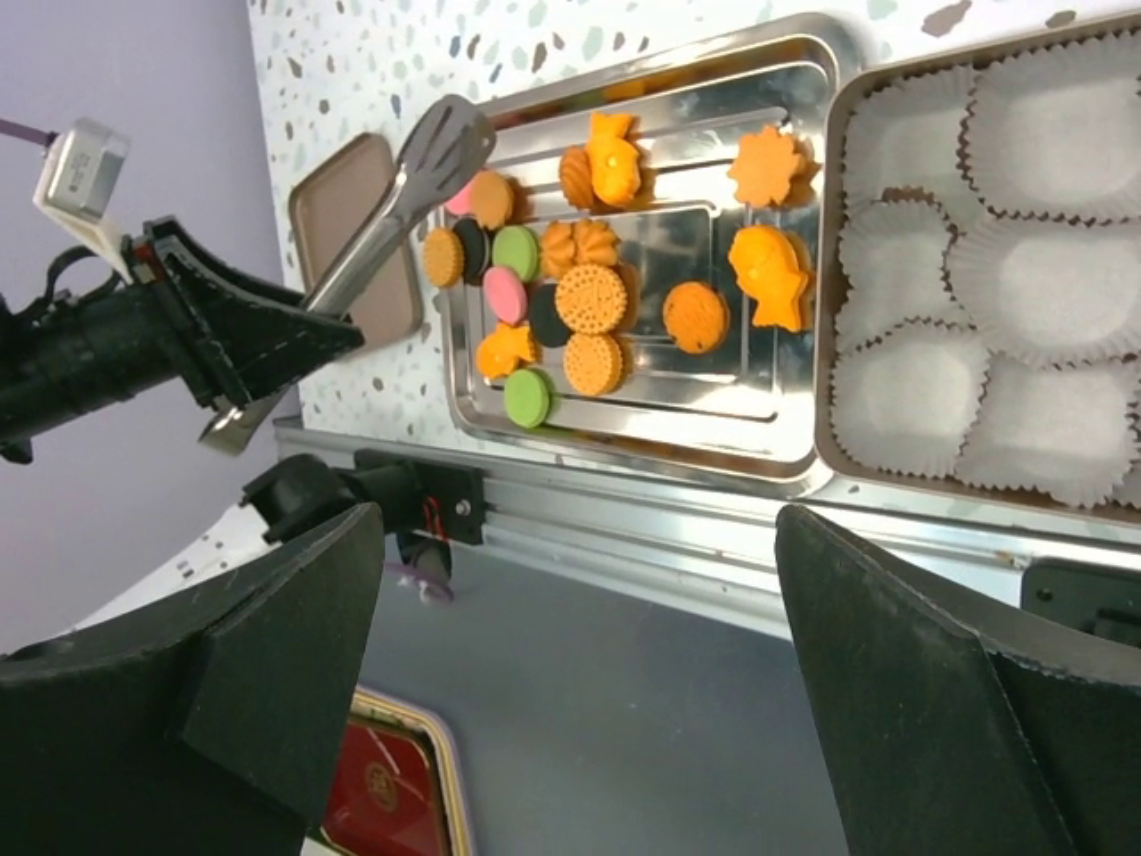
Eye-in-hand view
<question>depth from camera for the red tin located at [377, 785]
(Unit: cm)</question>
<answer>About 78.4 centimeters</answer>
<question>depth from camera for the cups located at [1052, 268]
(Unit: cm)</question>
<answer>About 30.8 centimeters</answer>
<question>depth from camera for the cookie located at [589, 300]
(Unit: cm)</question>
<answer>About 46.8 centimeters</answer>
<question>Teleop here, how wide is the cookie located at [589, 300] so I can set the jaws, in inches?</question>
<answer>About 1.8 inches</answer>
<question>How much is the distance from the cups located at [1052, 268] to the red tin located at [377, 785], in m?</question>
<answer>About 0.800 meters</answer>
